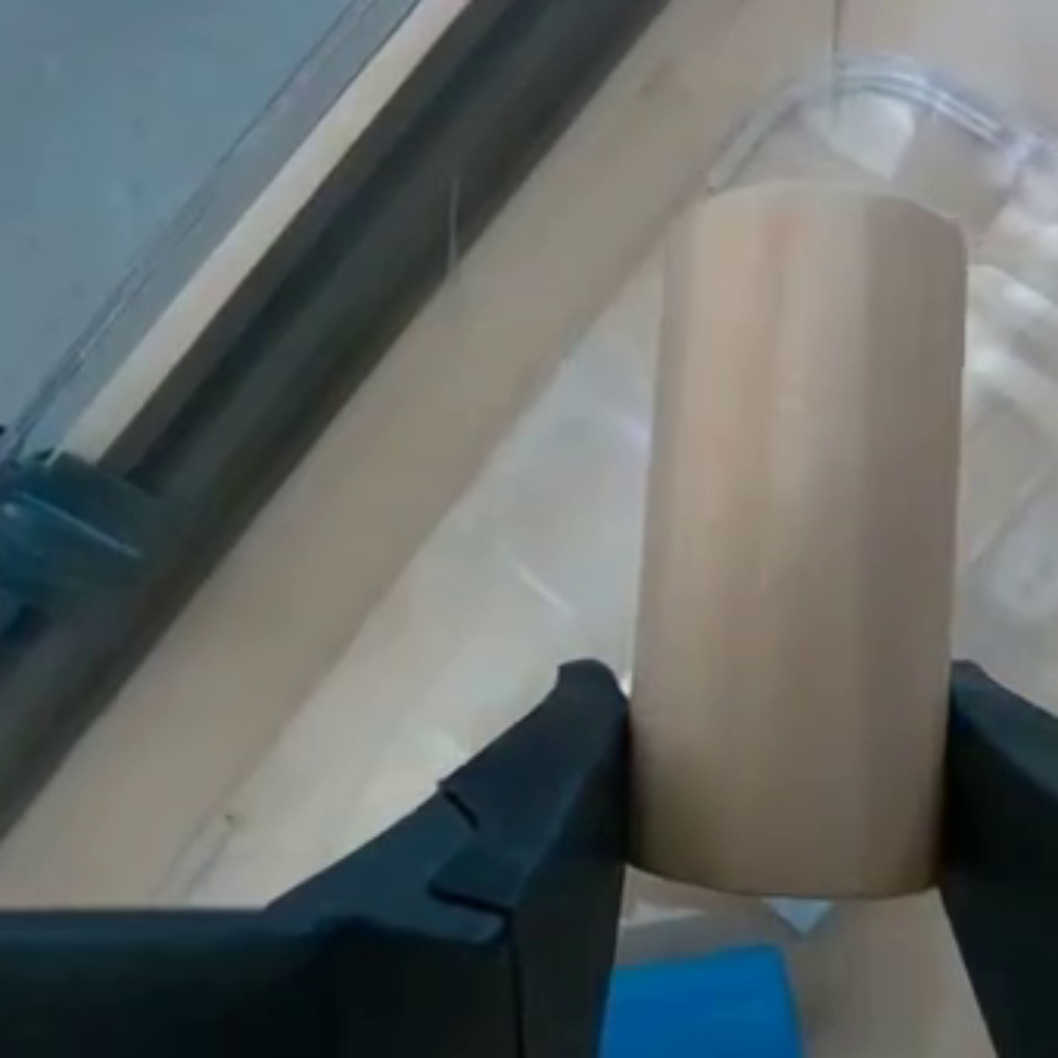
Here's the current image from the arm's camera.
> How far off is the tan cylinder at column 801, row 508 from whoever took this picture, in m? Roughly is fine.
0.09 metres
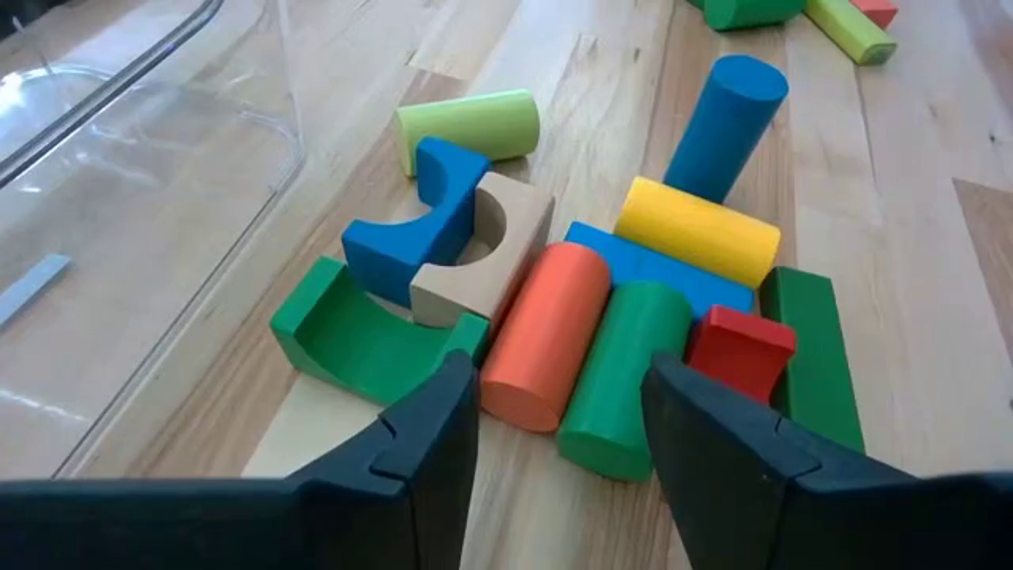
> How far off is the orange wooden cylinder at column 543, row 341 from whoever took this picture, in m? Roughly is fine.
0.16 metres
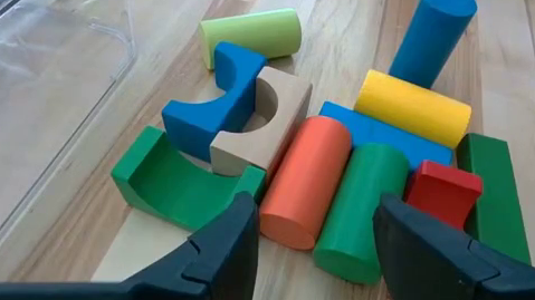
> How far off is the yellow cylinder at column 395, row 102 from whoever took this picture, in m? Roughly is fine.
0.20 metres
